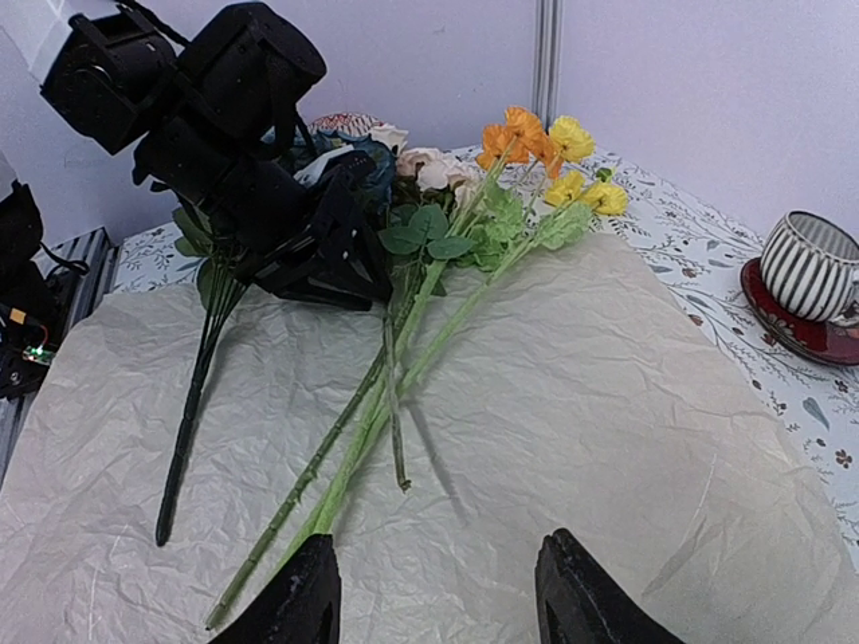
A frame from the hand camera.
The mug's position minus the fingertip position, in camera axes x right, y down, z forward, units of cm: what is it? (31.1, -9.9, 19.3)
